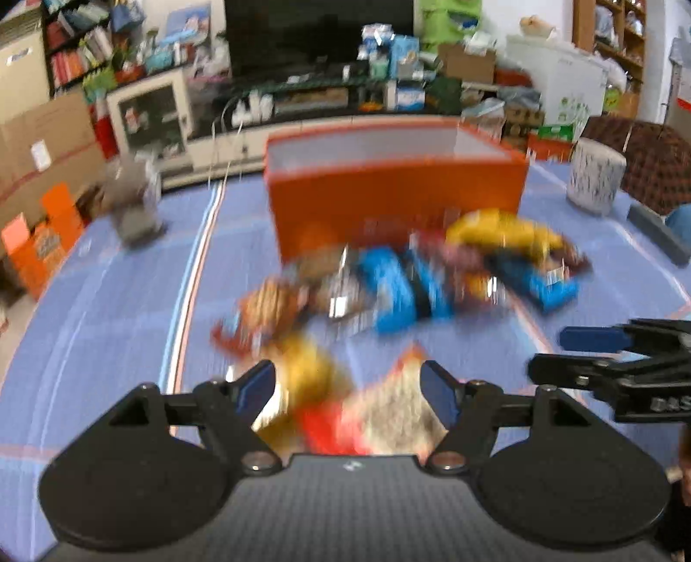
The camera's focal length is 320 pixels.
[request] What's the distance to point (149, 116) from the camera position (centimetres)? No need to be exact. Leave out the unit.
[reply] 133
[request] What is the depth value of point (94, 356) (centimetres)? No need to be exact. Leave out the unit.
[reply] 25
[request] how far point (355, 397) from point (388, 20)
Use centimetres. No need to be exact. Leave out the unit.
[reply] 183
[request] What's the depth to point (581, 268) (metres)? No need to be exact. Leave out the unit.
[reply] 0.29
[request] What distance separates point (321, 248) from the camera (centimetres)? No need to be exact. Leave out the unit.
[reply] 31
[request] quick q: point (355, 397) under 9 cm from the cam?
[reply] No.
